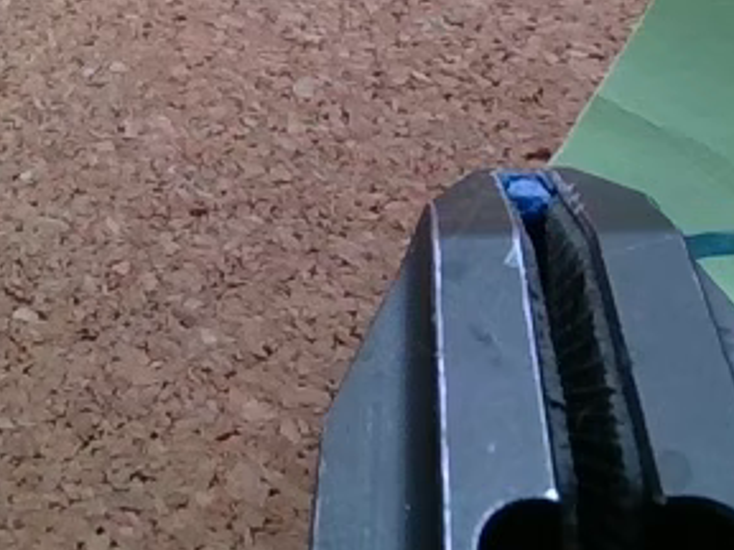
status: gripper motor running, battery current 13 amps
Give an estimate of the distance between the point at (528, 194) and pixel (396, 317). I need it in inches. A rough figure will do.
approx. 1 inch
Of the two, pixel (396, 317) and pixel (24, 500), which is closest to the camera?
pixel (396, 317)
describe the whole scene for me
a brown cork surface fills most of the view, with a light green piece of paper at the upper right. grey metal gripper jaws reach in from the bottom with a small blue object between their tips. a bit of something teal pokes out beside the right jaw, over the paper.
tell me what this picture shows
a grey gripper with its jaws nearly closed on something small and blue, over a speckled cork surface with a green sheet of paper at the upper right.
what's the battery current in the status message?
the battery current is 13 amps.
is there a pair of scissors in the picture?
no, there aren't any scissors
